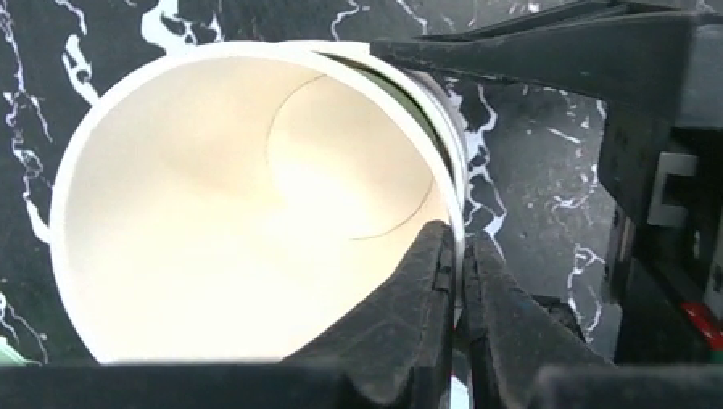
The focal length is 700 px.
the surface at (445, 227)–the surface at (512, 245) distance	0.247 m
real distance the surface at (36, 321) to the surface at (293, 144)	0.301 m
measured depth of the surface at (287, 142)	0.189 m
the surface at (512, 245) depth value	0.372 m
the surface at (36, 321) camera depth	0.428 m
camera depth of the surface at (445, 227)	0.135 m
